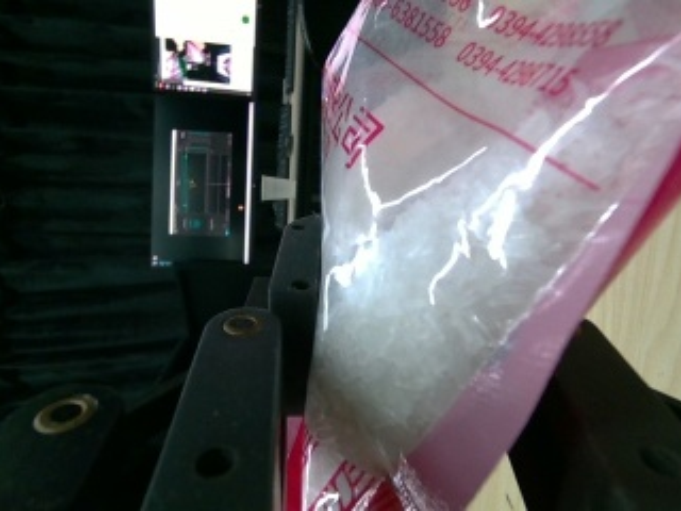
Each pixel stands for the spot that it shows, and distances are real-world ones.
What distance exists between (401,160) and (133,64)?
2207 millimetres

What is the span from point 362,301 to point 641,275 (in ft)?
0.80

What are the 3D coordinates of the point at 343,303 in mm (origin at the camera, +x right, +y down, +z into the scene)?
(1, 8, 78)

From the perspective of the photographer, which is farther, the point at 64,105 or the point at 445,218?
the point at 64,105

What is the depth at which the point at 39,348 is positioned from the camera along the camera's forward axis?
2.04m

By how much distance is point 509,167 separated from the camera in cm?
6.4

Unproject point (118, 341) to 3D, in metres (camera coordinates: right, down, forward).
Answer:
(-0.998, 0.387, 2.079)

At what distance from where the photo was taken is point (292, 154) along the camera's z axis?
1435 millimetres

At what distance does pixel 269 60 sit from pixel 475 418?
189.2 cm

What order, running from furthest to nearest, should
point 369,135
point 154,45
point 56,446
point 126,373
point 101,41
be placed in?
point 126,373, point 101,41, point 154,45, point 369,135, point 56,446

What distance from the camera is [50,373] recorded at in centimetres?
206.2

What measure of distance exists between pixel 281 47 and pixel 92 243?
1.16 m

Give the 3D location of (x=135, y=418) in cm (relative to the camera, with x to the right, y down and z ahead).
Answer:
(-2.9, 2.3, 6.6)

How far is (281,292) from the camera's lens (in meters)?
0.09

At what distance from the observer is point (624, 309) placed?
0.27 metres

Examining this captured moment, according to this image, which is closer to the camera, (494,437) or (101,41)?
(494,437)

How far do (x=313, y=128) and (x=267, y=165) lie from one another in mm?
493

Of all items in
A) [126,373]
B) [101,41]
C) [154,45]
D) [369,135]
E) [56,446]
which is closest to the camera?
[56,446]

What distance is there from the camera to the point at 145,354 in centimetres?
209.8

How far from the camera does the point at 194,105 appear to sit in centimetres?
172.5

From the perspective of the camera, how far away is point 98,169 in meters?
1.99

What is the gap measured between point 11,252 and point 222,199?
39.85 inches
